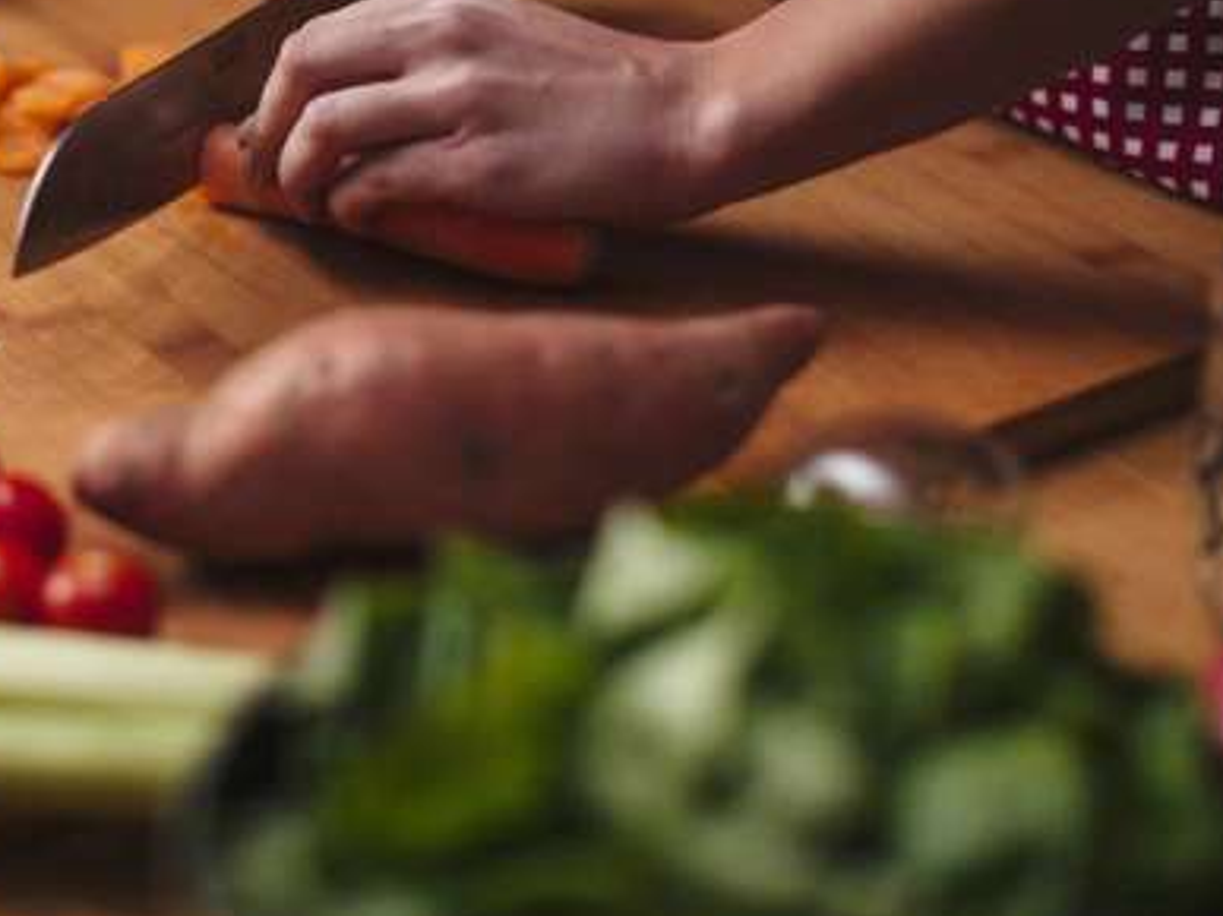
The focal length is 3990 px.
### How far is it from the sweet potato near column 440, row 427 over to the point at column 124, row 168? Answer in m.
Somewhere around 0.24 m.

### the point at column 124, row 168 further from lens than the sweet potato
Yes.

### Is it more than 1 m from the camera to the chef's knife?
Yes.

